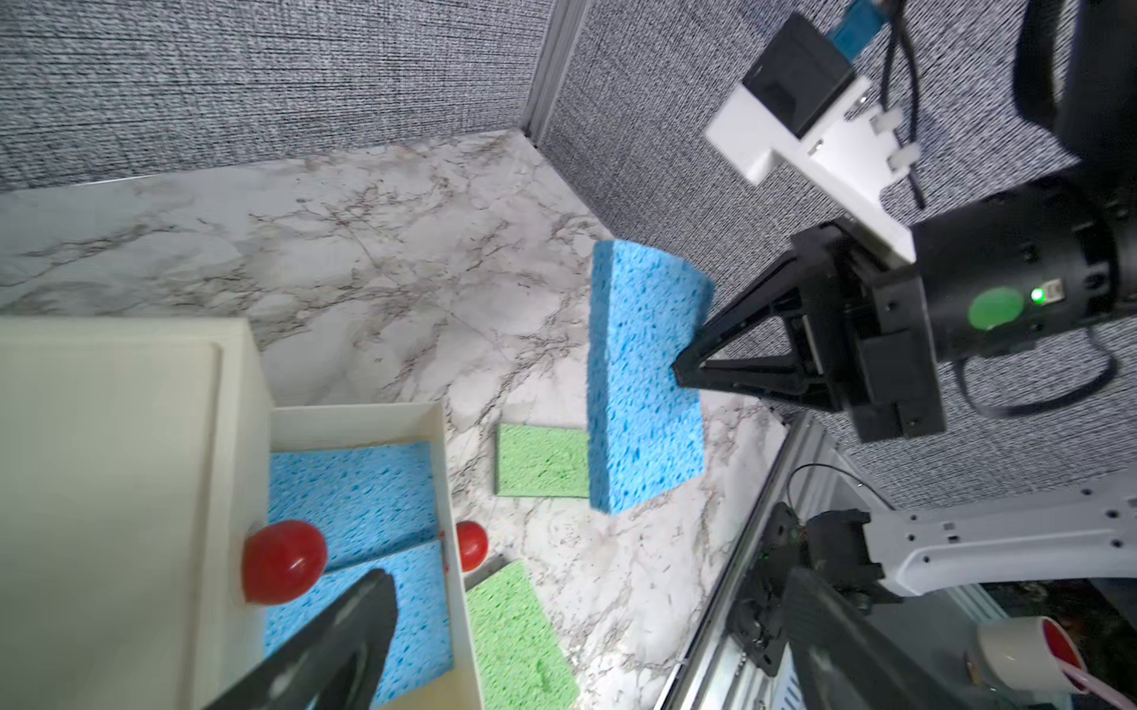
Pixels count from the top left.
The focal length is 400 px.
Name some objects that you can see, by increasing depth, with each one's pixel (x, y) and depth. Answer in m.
red ball: [282, 561]; 0.153 m
red ball: [472, 538]; 0.265 m
green sponge: [522, 665]; 0.322 m
green sponge: [538, 461]; 0.418 m
white cup: [1023, 653]; 0.541 m

